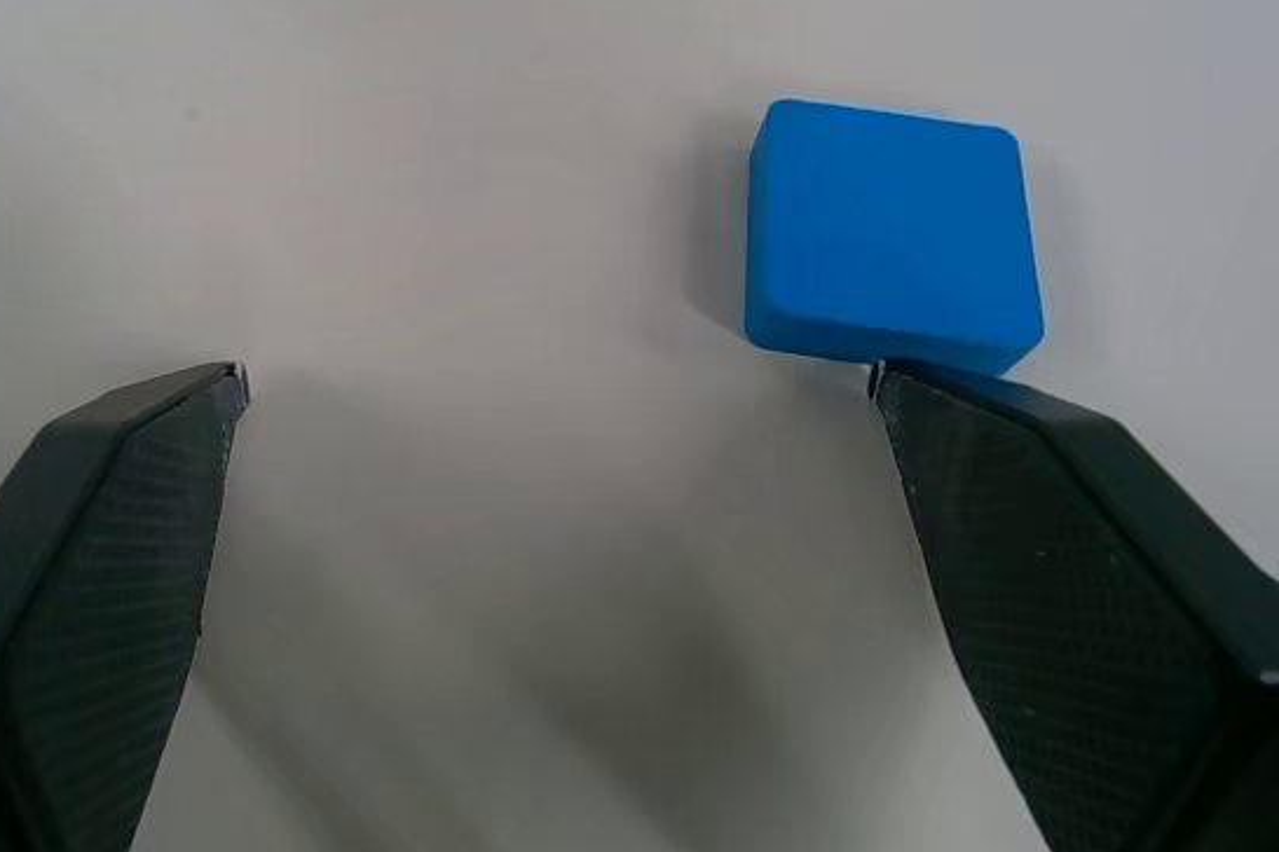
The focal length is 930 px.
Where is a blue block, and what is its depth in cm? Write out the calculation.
Pixel: (891, 244)
Edges: (749, 224), (1032, 249)
Apparent size = sqrt((1032 - 749)**2 + (249 - 224)**2) = 284 px
Actual size ~ 3.0 cm
Depth = focal length * actual size / apparent size = 930 * 3.0 / 284 = 9.8 cm
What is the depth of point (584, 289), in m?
0.11
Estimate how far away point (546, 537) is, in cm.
9.7
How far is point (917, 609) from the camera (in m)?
0.09
